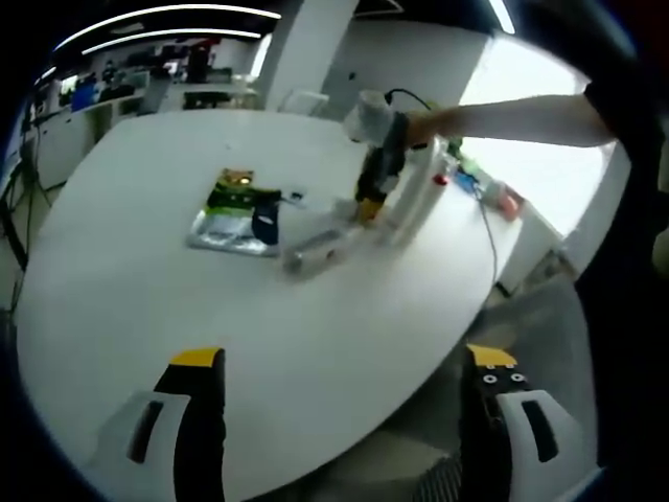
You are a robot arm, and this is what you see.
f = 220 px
the pouch near 235,209 or the surface at 375,427 nearer camera	The surface at 375,427
the surface at 259,356 or the surface at 391,172 nearer camera	The surface at 259,356
the surface at 183,180 or the surface at 183,274 nearer camera	The surface at 183,274
the surface at 283,197 or the surface at 202,291 nearer camera	The surface at 202,291
the surface at 183,274 to the pouch near 235,209 dist	13.0 cm
